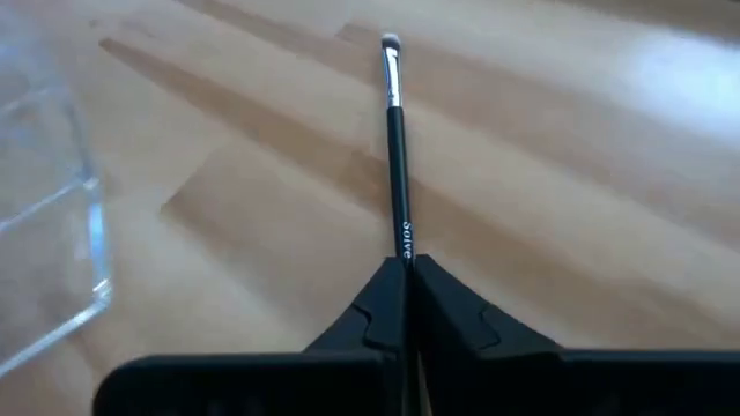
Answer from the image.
**How far is the thin brush at column 394, row 138 from me, looking through this camera?**
3.7 inches

**Find the distance between the surface at column 212, row 91 and the camera.**
4.2 inches

**Now find how far the thin brush at column 394, row 138 is from the surface at column 519, row 319.**
2.0 inches

